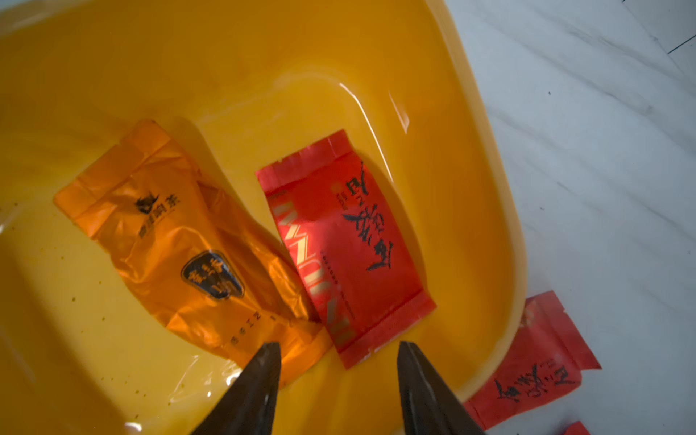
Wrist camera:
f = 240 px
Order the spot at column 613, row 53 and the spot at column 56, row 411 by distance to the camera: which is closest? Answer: spot at column 56, row 411
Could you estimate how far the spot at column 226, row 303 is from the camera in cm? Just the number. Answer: 11.7
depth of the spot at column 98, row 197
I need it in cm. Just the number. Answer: 10.5
